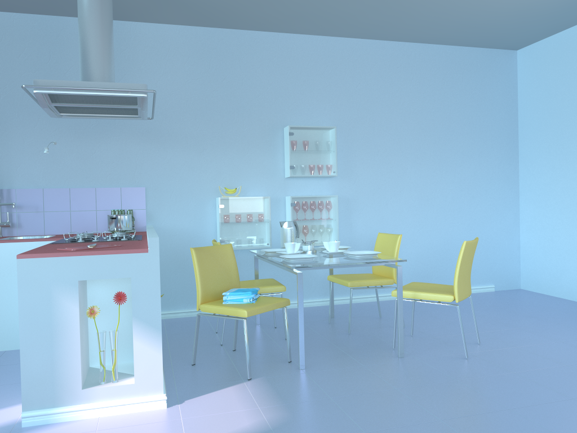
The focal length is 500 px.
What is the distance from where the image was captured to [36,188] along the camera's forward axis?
398 centimetres

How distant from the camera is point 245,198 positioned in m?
4.28

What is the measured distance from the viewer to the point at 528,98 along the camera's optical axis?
5079mm

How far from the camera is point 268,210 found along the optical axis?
14.2 feet

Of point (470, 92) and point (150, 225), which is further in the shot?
point (470, 92)

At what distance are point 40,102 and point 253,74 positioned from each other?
204 cm

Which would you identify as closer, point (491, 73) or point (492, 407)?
point (492, 407)

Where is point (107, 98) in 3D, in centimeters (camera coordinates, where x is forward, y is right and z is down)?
(293, -106, -69)

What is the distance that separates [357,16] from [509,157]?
2275 mm

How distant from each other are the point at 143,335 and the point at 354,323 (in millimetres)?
2019

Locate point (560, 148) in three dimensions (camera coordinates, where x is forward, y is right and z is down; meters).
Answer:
(4.68, 2.55, -0.64)

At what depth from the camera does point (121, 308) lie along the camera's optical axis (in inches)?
103

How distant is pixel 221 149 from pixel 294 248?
4.51ft

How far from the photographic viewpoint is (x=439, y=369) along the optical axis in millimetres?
2787

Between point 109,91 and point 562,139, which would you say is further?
point 562,139

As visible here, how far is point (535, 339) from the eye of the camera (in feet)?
11.0

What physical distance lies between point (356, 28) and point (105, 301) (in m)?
3.22

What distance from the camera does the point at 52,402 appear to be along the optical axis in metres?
2.22

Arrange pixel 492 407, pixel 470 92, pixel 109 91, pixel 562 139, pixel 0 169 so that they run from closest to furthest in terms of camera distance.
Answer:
pixel 492 407 < pixel 109 91 < pixel 0 169 < pixel 562 139 < pixel 470 92

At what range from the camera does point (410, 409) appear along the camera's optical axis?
2.26 metres

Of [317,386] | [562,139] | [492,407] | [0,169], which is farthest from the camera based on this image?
[562,139]

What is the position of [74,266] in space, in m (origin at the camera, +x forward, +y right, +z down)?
(2.23, -0.96, 0.22)

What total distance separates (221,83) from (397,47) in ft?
5.83
